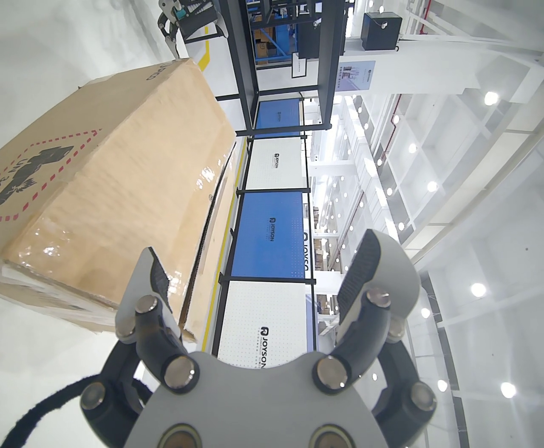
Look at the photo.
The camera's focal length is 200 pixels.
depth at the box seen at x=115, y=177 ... 6 inches
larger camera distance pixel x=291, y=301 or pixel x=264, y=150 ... pixel x=264, y=150
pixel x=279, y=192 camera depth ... 122 inches
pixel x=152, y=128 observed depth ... 7 inches
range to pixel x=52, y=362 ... 10 inches
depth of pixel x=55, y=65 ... 9 inches
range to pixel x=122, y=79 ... 9 inches
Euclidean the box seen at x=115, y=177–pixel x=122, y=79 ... 7 inches
